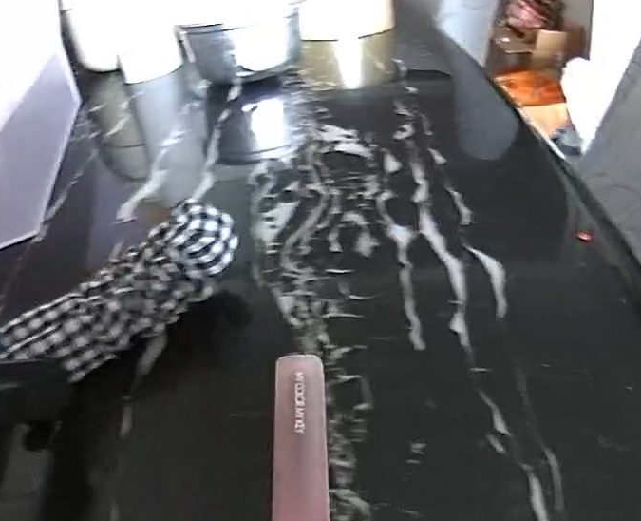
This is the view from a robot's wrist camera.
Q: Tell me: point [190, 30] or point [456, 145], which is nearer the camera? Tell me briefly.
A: Between point [190, 30] and point [456, 145], the one that comes first in depth is point [456, 145].
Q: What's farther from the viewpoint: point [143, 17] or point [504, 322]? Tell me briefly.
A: For point [143, 17] versus point [504, 322], the deeper object is point [143, 17].
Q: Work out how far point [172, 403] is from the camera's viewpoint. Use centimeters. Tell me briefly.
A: From the lens, point [172, 403] is about 17.0 cm away.
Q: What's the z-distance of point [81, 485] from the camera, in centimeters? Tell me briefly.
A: Looking through the camera, point [81, 485] is about 14.8 cm away.
